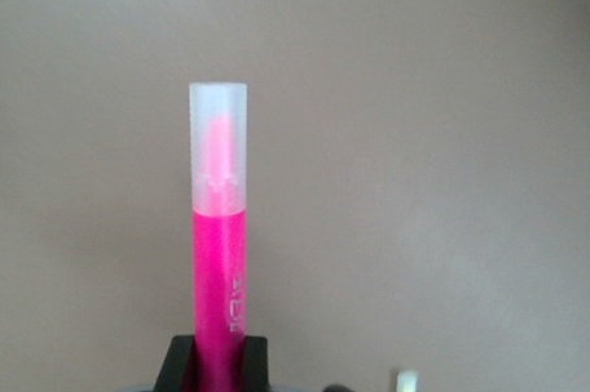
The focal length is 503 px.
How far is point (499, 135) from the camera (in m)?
0.39
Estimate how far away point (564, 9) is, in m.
0.38
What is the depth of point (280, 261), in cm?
38.6
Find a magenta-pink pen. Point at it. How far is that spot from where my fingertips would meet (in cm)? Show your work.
Where the fingertips would meet: pixel (219, 368), depth ~ 16.4 cm
Magenta-pink pen: pixel (219, 262), depth ~ 13.9 cm
Ahead = object depth - fingertip depth = 13.9 - 16.4 = -2.5 cm
Right of the fingertips ~ 0.1 cm
Down from the fingertips ~ -3.9 cm
Total distance = sqrt(ahead**2 + right**2 + down**2) = sqrt((-2.5)**2 + 0.1**2 + (-3.9)**2) = 4.6 cm
